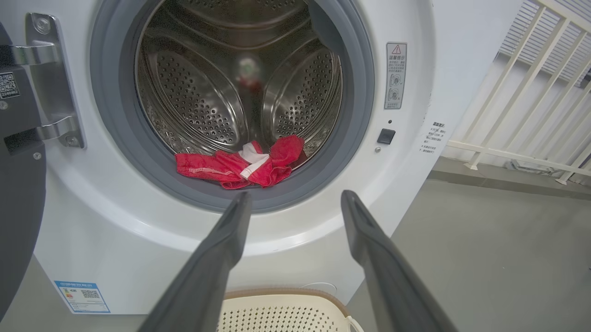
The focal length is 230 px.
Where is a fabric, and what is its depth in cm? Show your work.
Position in the image: (247, 167)
Edge pixels: (184, 175), (298, 158)
Span in the image = √((298 − 184)² + (175 − 158)²) = 115 px
True span ≈ 19.7 cm
Distance from the camera = focal length × true span / span in the image = 230 × 19.7 / 115 = 39.4 cm
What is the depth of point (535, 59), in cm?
116.5
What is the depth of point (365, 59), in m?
0.275
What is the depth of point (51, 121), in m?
0.230
